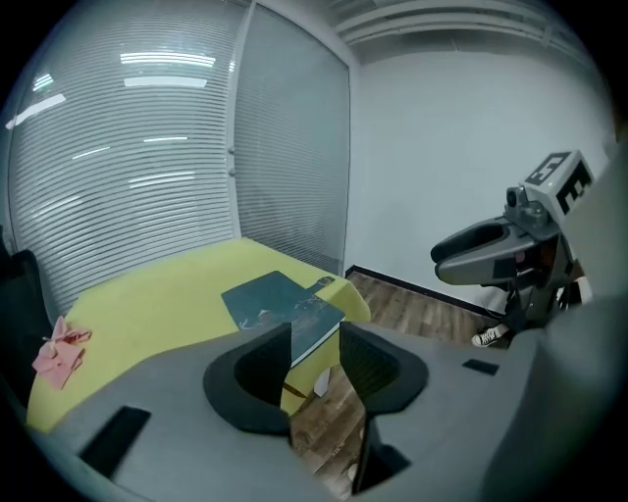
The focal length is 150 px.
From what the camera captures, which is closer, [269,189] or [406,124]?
[269,189]

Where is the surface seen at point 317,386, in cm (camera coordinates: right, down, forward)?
(1.2, 64.9, 55.5)

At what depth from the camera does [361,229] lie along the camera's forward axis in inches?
63.47

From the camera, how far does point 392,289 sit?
4.784 ft

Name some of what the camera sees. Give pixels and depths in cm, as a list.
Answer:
- notebook (281, 306): 24.1 cm

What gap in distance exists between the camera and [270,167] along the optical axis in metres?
0.73

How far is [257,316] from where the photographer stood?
0.712 feet

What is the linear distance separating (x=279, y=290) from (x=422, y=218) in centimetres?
145.0

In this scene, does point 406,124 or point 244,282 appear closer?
point 244,282

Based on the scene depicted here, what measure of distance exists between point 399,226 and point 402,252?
0.27 meters

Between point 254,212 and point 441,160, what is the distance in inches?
60.64

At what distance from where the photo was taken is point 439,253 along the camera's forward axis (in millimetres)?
153

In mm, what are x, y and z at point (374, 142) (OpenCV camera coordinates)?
(594, -1081, 1232)

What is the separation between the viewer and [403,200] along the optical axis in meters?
1.25

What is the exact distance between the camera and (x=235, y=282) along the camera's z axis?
322 mm

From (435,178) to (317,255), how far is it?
125.6 cm

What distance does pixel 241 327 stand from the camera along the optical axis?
19.3cm

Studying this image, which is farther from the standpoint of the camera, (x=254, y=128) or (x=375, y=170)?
(x=375, y=170)
